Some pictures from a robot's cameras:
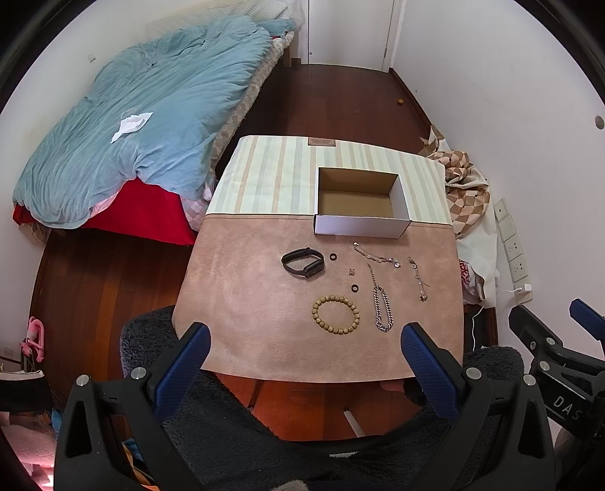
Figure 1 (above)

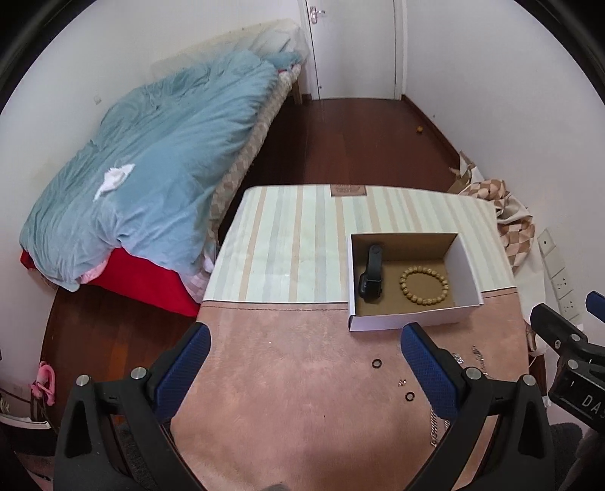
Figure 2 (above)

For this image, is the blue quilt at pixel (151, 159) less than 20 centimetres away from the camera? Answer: no
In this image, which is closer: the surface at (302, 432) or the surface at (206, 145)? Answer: the surface at (302, 432)
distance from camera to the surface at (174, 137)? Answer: 43.9 centimetres
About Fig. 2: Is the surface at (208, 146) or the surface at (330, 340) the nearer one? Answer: the surface at (330, 340)
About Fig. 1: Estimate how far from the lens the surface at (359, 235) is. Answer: 44.9 centimetres
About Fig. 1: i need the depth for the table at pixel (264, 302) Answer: 39.9 centimetres
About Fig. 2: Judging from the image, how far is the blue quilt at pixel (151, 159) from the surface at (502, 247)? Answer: 75.1 centimetres
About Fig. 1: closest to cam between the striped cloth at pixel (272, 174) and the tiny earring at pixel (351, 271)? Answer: the tiny earring
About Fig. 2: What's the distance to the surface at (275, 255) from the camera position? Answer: 39.8 centimetres
